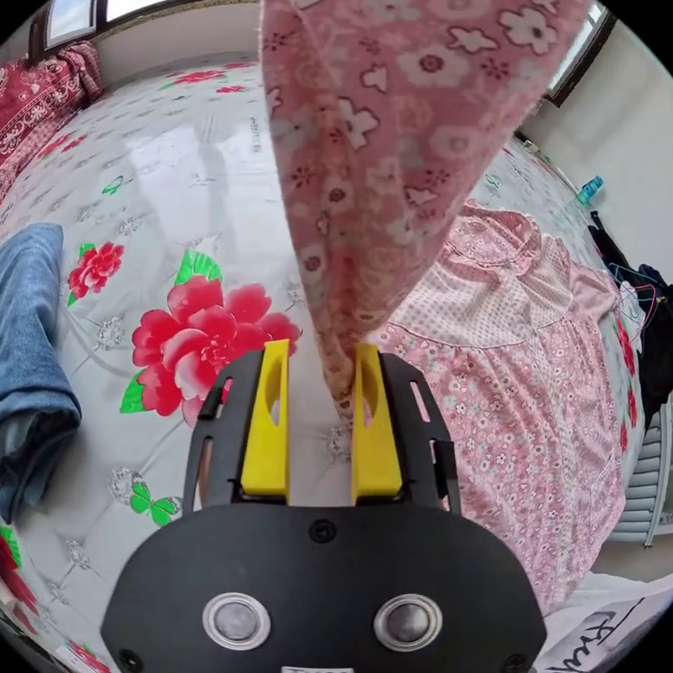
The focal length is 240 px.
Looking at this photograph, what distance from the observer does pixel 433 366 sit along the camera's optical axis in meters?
0.201

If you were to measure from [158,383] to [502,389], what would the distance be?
319 mm

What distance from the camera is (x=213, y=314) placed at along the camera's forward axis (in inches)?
7.39

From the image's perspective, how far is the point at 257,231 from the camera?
228 millimetres

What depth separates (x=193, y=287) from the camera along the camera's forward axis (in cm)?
19.2

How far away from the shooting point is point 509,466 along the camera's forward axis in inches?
7.25

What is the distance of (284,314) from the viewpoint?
0.660 feet

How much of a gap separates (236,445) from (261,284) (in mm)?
164

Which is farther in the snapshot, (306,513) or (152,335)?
(152,335)

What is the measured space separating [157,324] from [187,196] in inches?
6.75

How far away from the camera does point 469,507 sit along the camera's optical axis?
157 mm

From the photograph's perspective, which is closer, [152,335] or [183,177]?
[152,335]

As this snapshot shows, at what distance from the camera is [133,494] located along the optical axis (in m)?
0.120

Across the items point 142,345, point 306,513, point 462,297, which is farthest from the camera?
point 462,297

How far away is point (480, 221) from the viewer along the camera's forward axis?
315 millimetres

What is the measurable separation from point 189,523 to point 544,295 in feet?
1.457

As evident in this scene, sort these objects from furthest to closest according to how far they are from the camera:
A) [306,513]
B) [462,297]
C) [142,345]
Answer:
[462,297]
[142,345]
[306,513]

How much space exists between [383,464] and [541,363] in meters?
0.295

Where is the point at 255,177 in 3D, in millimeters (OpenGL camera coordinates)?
(-102, 204, -262)

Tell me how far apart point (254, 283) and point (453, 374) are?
0.644ft

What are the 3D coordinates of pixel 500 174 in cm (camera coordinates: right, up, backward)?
(44.2, 43.6, -48.1)

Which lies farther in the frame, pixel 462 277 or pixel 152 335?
pixel 462 277

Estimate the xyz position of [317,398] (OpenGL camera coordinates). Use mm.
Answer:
(-15, -47, -182)
